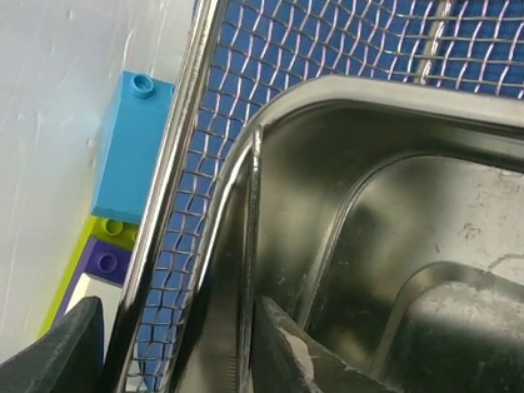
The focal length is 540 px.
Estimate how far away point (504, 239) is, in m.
0.124
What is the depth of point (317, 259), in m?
0.157
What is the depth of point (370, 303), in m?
0.148
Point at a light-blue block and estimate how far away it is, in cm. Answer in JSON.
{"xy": [134, 125], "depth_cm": 21.4}
